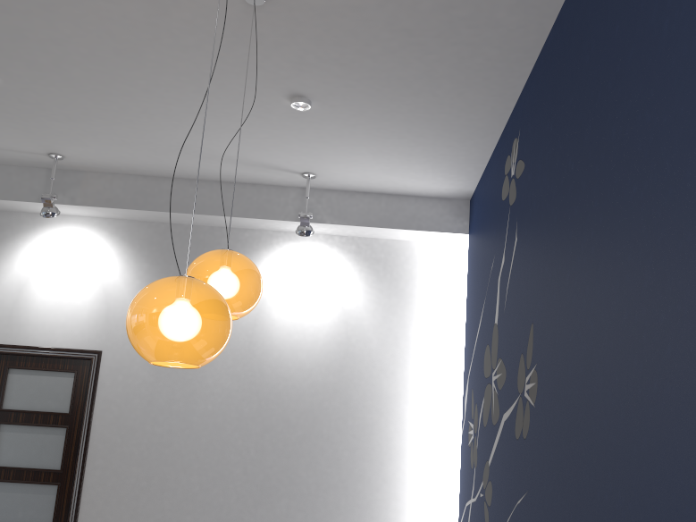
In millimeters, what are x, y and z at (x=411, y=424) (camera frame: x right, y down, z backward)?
(523, 1346, -6482)

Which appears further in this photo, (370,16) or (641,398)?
(370,16)

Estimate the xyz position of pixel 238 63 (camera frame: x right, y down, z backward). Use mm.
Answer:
(-638, -1157, -4733)

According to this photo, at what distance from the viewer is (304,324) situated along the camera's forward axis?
6691 millimetres

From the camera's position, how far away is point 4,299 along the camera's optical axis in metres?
6.73

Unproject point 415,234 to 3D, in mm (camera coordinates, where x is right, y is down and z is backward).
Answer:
(577, -223, -6714)

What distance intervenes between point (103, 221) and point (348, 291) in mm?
2193

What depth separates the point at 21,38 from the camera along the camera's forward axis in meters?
4.66

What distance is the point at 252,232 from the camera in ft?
22.6

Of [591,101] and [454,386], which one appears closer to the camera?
[591,101]

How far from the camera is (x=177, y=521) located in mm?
6272

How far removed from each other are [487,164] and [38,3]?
317cm

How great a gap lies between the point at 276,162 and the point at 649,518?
4.41 m

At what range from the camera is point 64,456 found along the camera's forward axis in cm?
642

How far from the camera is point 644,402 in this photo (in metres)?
2.41

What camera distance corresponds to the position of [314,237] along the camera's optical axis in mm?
6889

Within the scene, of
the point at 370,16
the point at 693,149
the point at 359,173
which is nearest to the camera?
the point at 693,149

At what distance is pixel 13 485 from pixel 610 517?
524cm

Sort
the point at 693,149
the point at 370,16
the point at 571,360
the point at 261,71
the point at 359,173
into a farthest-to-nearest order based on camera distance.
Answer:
the point at 359,173 → the point at 261,71 → the point at 370,16 → the point at 571,360 → the point at 693,149

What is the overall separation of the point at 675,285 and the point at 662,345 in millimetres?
189

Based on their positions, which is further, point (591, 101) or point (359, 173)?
point (359, 173)

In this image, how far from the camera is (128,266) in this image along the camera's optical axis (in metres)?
6.81

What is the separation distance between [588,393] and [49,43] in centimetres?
359
